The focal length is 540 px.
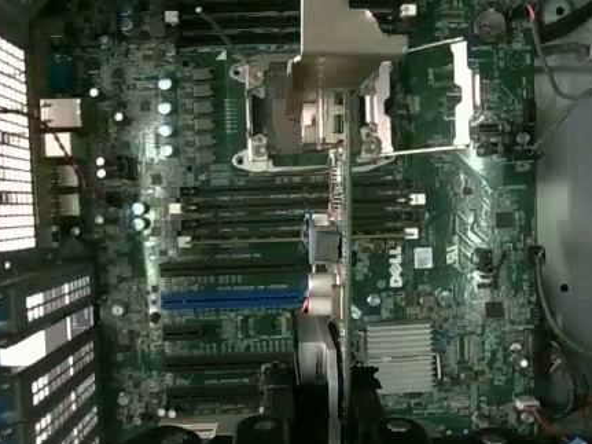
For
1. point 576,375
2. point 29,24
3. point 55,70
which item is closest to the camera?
point 29,24

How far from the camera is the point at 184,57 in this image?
341 millimetres

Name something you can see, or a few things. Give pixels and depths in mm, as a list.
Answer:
- card (326, 331): 150 mm

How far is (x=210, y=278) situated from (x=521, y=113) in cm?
22.4

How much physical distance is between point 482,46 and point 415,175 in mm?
93

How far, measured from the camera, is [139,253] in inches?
13.56

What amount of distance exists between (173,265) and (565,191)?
263 millimetres

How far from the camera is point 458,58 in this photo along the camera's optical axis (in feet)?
0.976

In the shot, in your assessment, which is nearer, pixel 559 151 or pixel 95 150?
pixel 95 150

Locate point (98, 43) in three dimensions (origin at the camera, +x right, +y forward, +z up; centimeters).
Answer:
(-12.5, 34.0, 11.3)

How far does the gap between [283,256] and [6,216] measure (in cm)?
15.9

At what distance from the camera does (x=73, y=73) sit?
13.28 inches

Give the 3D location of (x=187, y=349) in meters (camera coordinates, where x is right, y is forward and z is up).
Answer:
(-0.070, 0.347, -0.082)

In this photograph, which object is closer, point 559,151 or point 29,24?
point 29,24

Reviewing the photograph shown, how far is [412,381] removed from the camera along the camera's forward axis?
34.5cm

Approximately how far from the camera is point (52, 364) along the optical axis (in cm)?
27.6

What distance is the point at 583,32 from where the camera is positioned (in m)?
0.363

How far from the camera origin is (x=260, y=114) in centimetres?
34.1
